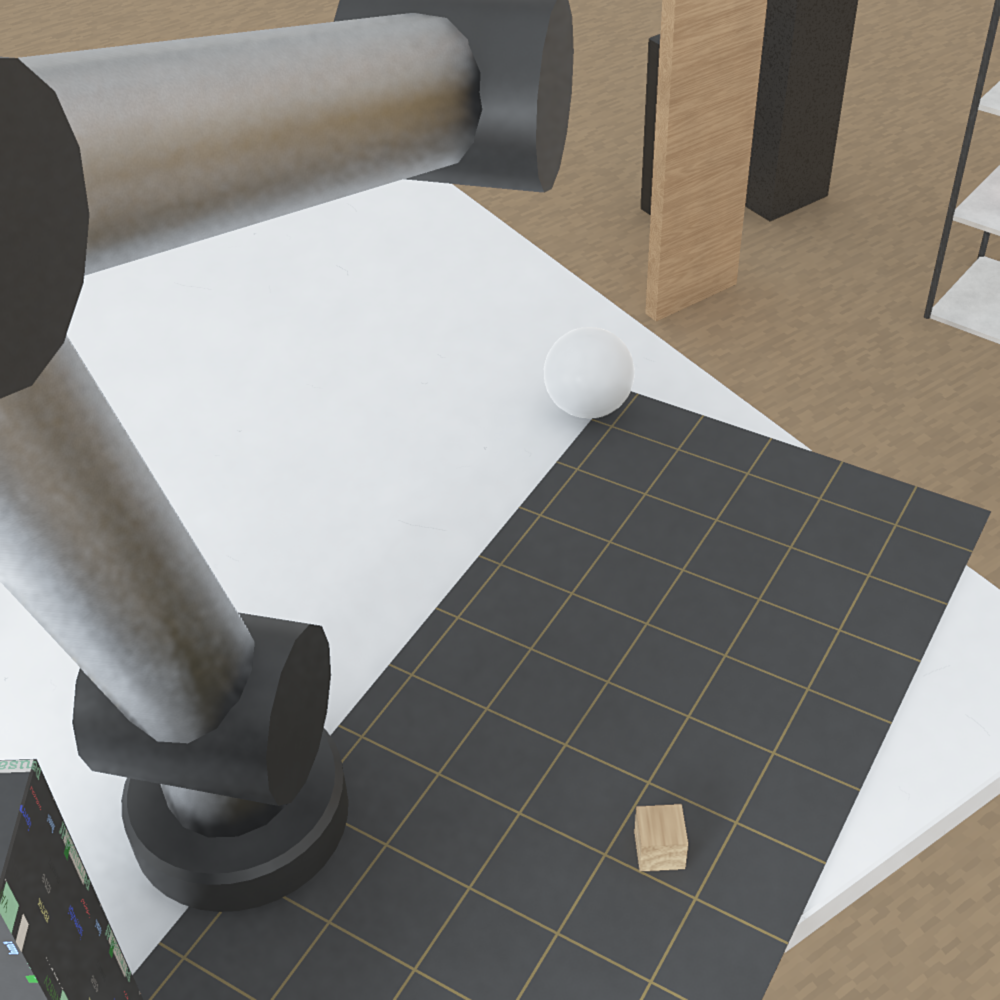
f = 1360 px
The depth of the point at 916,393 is 96.4 inches.
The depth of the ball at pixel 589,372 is 37.9 inches.
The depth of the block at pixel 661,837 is 28.3 inches.
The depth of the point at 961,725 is 31.5 inches.
